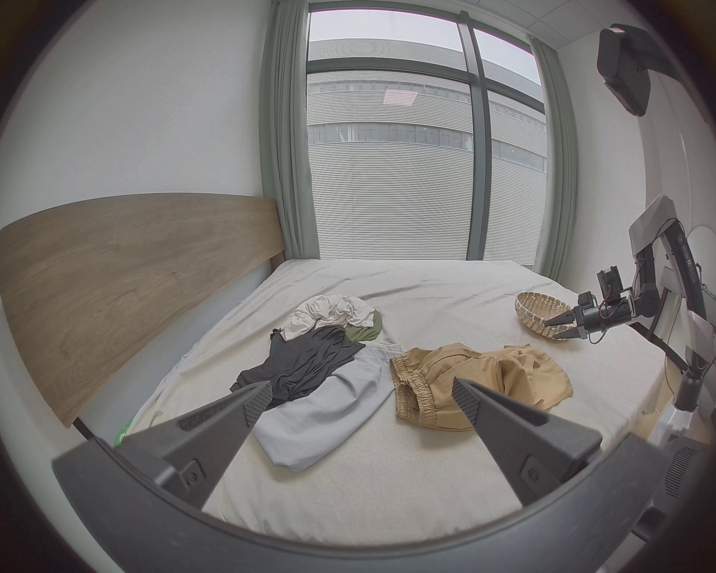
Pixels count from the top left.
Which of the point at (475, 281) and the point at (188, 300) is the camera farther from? the point at (475, 281)
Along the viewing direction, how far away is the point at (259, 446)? about 249 millimetres
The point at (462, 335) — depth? about 570 millimetres
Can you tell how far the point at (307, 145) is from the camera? about 1134 millimetres
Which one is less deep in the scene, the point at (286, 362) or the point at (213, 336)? the point at (286, 362)
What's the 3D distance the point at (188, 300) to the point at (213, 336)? about 151 millimetres
